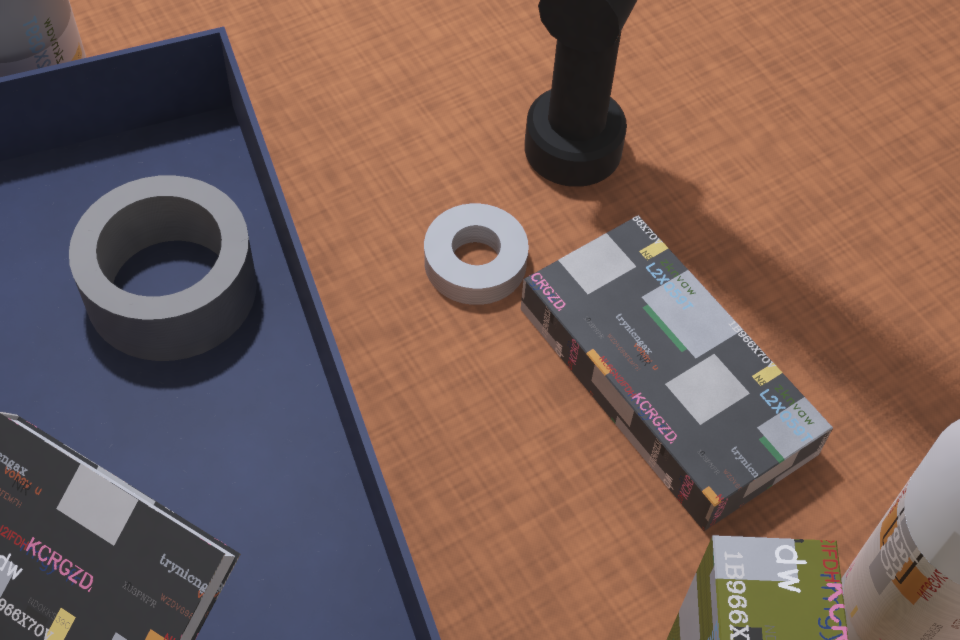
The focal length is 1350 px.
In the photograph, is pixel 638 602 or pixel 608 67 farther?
pixel 608 67

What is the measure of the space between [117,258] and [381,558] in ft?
0.871

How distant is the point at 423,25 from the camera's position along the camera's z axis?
1.005 m

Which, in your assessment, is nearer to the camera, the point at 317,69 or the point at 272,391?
the point at 272,391

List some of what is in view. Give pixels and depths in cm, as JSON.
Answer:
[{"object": "box", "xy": [673, 371], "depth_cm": 80.9}]

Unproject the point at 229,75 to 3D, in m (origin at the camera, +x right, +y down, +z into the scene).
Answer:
(-0.168, -0.164, 0.909)

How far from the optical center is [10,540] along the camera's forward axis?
626 millimetres

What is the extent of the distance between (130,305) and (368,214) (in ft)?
0.593

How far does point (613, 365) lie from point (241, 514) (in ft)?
0.774

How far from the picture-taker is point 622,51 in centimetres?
99.7

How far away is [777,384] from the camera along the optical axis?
0.806m

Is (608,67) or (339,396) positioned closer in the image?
(339,396)

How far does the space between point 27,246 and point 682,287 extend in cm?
42.4

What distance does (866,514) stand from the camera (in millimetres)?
802

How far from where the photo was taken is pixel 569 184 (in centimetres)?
92.1

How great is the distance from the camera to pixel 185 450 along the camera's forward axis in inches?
31.76

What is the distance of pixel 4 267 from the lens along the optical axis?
0.873 meters

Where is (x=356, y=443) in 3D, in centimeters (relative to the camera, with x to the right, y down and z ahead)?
(-7.0, 7.0, 76.7)
